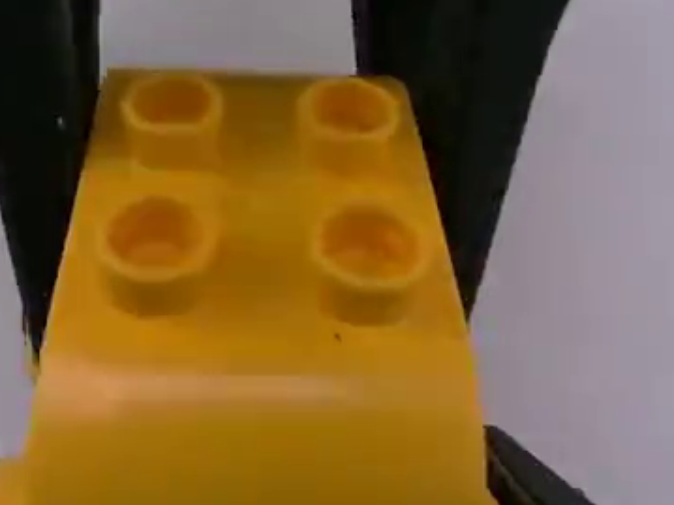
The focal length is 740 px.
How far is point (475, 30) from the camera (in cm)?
7.3
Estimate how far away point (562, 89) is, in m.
0.176
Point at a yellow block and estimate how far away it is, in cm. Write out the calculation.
Pixel: (258, 468)
Opposite edges: (44, 358), (470, 358)
Size in pixels = 470 - 44 = 426 px
Real size: about 3.4 cm
Distance from the camera = focal length * real size / size in pixels = 740 * 3.4 / 426 = 5.9 cm
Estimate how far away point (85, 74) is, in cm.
7.8
